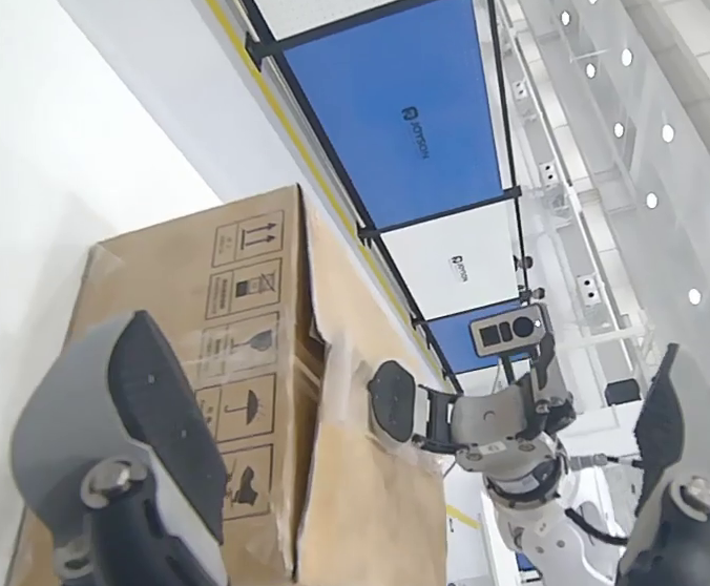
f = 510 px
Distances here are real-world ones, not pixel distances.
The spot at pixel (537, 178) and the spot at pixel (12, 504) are 660 centimetres apart.
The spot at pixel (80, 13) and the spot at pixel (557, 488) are 160 centimetres apart.
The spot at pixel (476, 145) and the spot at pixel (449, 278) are 124 centimetres apart.
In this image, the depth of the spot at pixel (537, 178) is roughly 619 centimetres.
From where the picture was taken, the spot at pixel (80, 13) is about 138 centimetres away.
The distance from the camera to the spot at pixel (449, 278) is 381 centimetres.
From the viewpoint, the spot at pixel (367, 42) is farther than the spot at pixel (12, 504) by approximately 209 centimetres.
